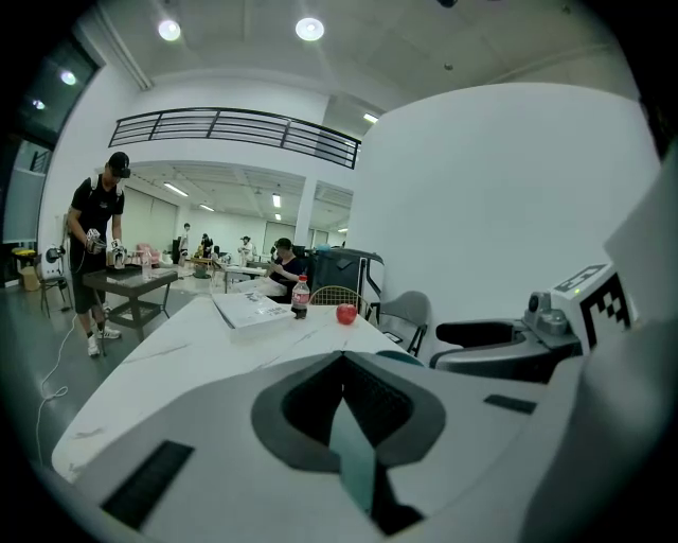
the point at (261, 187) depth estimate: 3.5 m
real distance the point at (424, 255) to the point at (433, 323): 0.6 m
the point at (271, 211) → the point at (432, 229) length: 5.0 m
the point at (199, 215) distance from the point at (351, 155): 5.3 m
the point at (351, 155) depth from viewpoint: 3.0 m
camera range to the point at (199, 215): 4.3 m
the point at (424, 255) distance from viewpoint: 1.4 m
